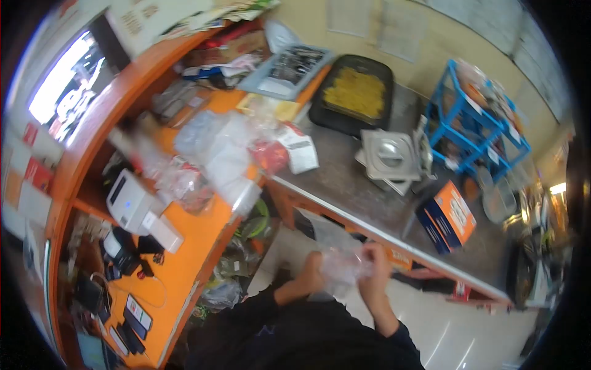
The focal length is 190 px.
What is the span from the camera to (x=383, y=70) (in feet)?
2.364

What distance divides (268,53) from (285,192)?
791mm

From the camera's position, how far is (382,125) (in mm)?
648

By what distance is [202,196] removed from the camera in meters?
0.570

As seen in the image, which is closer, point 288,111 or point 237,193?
point 237,193

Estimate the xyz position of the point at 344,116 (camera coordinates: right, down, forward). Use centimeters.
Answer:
(21.0, -26.7, 70.5)

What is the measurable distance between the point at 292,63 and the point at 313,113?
31.0cm

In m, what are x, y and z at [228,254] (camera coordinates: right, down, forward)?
(-0.353, 0.401, 0.983)

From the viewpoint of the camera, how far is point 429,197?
52.8 centimetres

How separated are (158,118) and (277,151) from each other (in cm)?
71.2

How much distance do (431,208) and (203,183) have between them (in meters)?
0.708

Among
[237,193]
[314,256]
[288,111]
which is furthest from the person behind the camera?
[288,111]

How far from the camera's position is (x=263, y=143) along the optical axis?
1.922 ft

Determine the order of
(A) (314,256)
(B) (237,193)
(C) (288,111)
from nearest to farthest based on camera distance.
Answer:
(A) (314,256) < (B) (237,193) < (C) (288,111)

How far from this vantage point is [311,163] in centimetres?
58.7

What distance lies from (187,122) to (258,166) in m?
0.467

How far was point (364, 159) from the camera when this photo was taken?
51.8cm

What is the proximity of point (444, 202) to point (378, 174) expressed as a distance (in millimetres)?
220

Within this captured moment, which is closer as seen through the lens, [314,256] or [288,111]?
[314,256]

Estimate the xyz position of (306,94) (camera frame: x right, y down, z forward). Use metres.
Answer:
(0.064, -0.368, 0.726)

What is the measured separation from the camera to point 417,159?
519 millimetres

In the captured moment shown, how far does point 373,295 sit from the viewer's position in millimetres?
264
